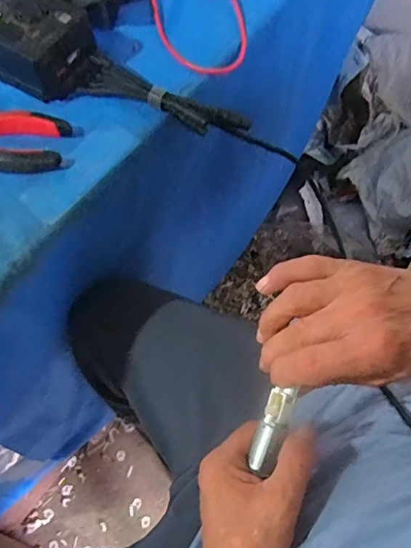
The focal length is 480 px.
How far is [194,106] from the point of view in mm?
453

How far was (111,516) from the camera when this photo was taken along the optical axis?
33.94 inches

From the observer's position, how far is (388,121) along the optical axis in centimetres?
92.5

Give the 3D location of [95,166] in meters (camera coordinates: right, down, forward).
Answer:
(-0.094, -0.091, 0.446)

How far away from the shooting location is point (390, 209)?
0.983 meters

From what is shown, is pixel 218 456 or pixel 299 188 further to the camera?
pixel 299 188

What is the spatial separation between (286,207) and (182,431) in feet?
1.906

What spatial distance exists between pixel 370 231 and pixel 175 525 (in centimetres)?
77.6

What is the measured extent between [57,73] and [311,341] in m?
0.338

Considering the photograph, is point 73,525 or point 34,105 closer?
point 34,105

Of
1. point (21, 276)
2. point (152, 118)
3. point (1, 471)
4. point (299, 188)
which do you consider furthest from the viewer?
point (299, 188)

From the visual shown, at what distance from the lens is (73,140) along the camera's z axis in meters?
0.457

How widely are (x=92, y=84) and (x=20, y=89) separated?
0.220 feet

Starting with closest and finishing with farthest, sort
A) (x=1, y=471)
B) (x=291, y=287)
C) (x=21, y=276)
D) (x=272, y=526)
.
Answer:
(x=272, y=526)
(x=291, y=287)
(x=21, y=276)
(x=1, y=471)

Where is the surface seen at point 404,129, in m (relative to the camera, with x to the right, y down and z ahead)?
(0.383, -0.272, 0.931)

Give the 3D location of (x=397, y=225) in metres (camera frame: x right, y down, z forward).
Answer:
(0.402, -0.099, 0.987)

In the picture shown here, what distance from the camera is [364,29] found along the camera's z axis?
2.919 feet

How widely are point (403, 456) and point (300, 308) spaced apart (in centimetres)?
12.3

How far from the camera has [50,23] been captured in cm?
45.7

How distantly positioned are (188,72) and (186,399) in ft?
1.039

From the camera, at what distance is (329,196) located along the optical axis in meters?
0.976

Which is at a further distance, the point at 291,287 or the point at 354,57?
the point at 354,57

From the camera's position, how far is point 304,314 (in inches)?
11.69
